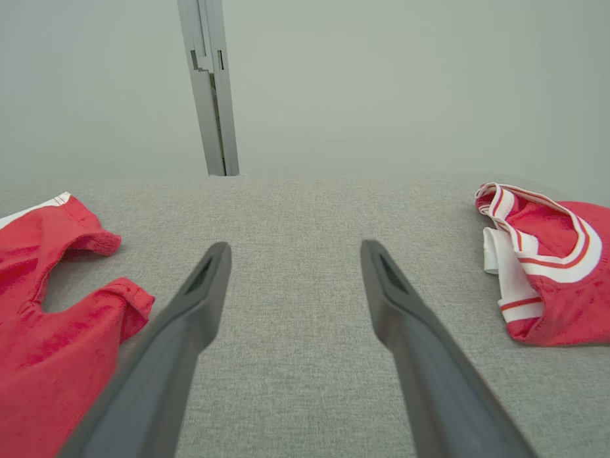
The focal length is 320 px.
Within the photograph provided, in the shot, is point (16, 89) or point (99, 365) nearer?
point (99, 365)

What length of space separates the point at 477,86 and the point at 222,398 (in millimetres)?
750

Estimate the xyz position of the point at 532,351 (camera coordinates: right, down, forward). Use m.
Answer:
(0.149, 0.080, 0.221)

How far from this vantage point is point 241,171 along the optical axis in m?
0.77

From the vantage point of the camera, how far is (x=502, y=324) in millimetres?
238

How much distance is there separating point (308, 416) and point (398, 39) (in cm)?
67.1

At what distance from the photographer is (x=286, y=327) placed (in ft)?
0.74

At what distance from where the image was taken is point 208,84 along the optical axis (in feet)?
2.16

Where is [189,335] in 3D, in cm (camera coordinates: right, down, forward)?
(-2.7, 2.5, 7.5)

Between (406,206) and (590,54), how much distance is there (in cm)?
62.6

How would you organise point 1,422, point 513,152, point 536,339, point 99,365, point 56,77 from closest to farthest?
point 1,422 < point 99,365 < point 536,339 < point 56,77 < point 513,152

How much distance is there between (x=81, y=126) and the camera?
0.69 metres

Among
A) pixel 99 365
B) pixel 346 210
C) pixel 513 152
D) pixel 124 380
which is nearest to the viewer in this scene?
pixel 124 380

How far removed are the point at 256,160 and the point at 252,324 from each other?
1.908 ft

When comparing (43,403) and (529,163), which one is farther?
(529,163)

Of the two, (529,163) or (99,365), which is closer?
(99,365)

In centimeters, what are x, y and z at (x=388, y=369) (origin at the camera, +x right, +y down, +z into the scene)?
(5.1, 8.7, 20.6)

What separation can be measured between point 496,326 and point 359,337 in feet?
0.33

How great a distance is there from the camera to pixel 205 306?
0.08 meters

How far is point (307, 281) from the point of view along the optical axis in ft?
0.86

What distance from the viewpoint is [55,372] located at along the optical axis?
0.16 meters

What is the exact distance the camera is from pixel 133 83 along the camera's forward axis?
648mm

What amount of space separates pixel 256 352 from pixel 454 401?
16.5 cm
